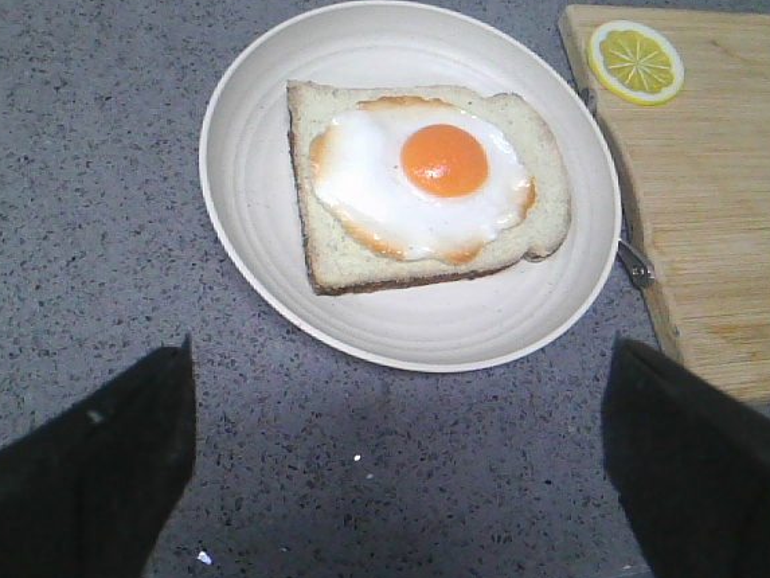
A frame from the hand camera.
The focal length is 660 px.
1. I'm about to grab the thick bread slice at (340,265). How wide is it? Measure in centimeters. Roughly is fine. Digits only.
13
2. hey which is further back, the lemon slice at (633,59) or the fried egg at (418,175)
lemon slice
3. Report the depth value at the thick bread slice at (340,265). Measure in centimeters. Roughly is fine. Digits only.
28
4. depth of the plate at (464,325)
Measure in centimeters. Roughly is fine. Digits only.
30
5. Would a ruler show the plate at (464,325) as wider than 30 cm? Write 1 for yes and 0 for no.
0
